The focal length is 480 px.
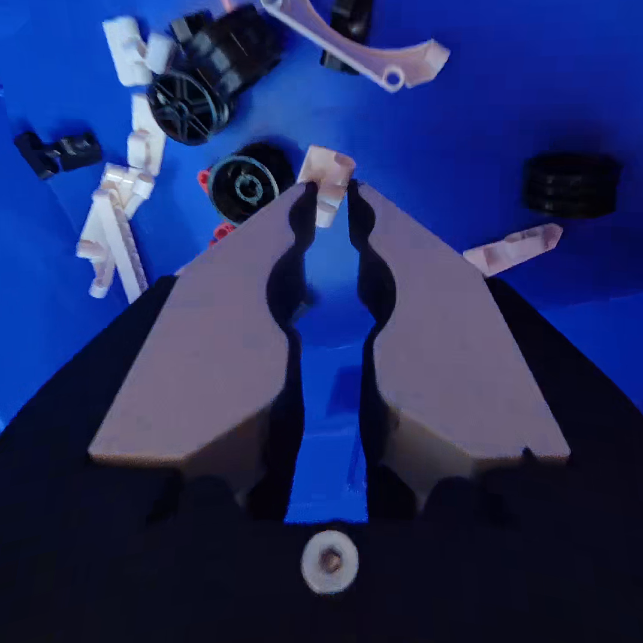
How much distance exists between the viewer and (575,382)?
0.252ft

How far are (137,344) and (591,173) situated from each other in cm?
14.0

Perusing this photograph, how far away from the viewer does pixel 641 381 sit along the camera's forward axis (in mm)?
163

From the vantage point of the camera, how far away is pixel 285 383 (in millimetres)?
77

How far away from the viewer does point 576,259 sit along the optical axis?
0.614 ft

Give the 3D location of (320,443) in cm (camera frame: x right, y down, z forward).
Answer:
(0.1, 4.4, 20.0)

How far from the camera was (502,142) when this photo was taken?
0.551 ft

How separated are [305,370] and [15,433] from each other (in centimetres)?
17.0

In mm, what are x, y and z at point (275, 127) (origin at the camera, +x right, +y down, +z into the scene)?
(-18, -81, 186)

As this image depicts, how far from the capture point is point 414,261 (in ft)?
0.325

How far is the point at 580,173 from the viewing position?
144 millimetres

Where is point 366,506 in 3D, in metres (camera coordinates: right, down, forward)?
(0.015, 0.057, 0.171)

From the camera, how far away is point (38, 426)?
0.073 m

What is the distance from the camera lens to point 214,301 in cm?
9.1
